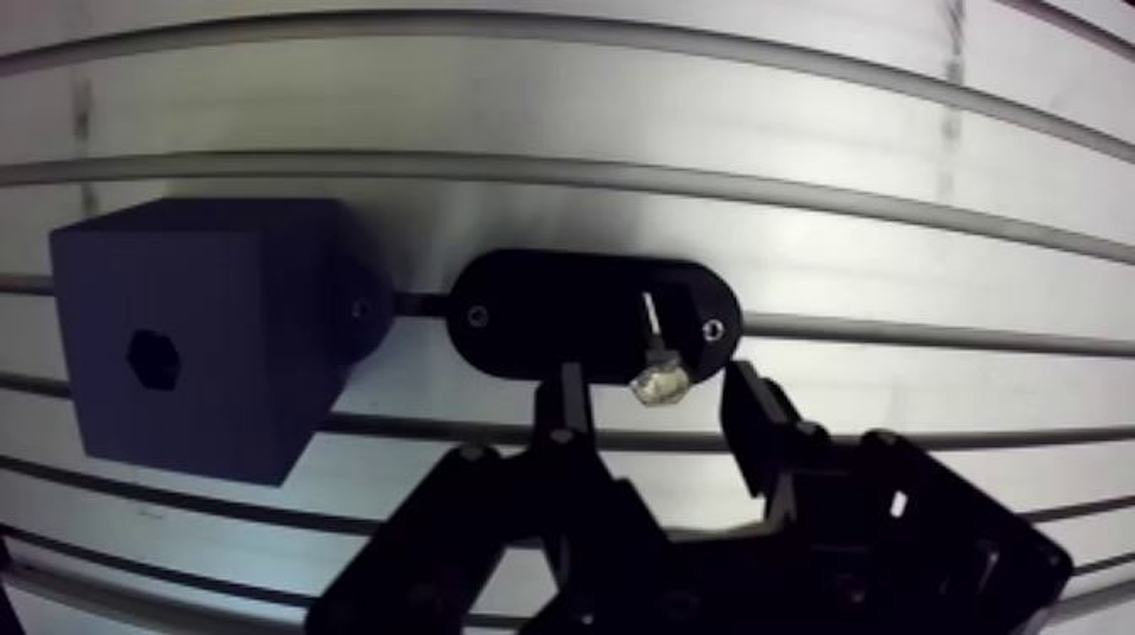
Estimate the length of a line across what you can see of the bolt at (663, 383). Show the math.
Real size ~ 1.7 cm
Opposite edges: (635, 398), (686, 372)
Size in pixels = sqrt((686 - 635)**2 + (398 - 372)**2) = 57 px
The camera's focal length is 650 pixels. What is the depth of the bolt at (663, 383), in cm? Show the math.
Depth = focal length * real size / size in pixels = 650 * 1.7 / 57 = 19.4 cm
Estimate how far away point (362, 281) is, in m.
0.217
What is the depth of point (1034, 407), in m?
0.249
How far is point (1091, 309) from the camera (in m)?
0.233
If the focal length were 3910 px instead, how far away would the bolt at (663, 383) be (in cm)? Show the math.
Depth = focal length * real size / size in pixels = 3910 * 1.7 / 57 = 116.6 cm
